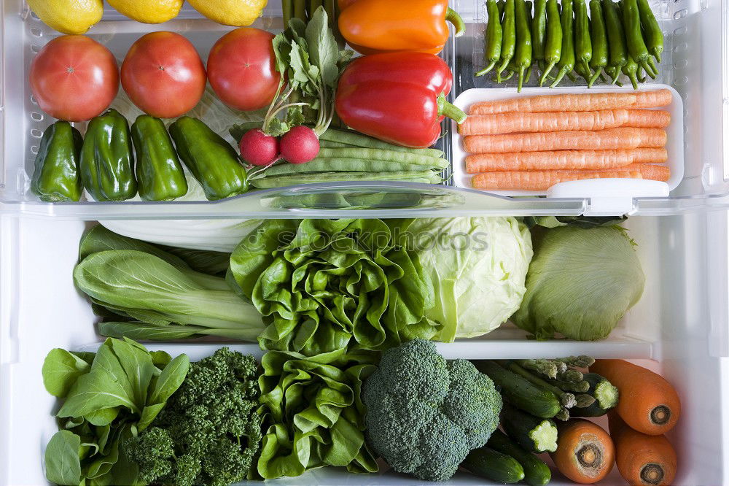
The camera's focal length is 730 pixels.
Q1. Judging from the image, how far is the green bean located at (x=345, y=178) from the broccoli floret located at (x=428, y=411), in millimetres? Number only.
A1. 204

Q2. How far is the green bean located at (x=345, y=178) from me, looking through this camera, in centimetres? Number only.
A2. 59.7

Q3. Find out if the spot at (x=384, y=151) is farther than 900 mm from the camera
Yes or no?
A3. No.

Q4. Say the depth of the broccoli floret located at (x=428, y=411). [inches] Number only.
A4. 23.7

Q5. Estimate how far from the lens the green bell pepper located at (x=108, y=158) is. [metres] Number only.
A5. 0.584

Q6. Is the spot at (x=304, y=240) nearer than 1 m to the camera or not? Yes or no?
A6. Yes.

